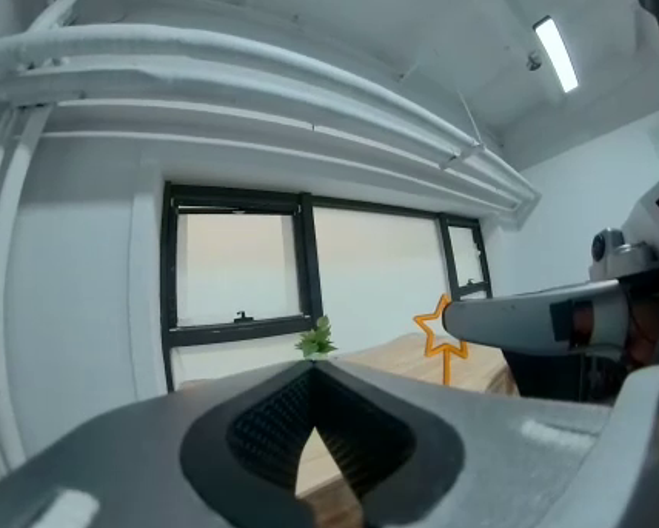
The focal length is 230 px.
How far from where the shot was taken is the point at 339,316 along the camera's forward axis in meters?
1.569

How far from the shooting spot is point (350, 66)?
5.011ft

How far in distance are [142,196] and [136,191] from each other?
0.038m

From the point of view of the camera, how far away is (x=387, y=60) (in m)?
1.729

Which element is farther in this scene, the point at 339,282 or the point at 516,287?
the point at 516,287

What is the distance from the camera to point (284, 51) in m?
0.696

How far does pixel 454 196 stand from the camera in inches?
83.27

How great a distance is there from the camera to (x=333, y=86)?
2.822 feet

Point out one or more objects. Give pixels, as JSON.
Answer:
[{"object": "orange star", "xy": [438, 327]}]

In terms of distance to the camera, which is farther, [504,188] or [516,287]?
[516,287]

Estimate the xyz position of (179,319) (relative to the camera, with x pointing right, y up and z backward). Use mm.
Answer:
(-805, -316, -1104)

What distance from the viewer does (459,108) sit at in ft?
7.976

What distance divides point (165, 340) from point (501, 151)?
454.7 centimetres

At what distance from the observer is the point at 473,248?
8.732 ft

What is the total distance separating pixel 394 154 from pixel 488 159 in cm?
86.8

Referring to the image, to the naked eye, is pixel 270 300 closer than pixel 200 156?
No

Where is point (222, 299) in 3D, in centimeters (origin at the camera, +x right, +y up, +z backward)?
(-60.8, -21.1, -124.4)

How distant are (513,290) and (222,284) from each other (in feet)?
10.944
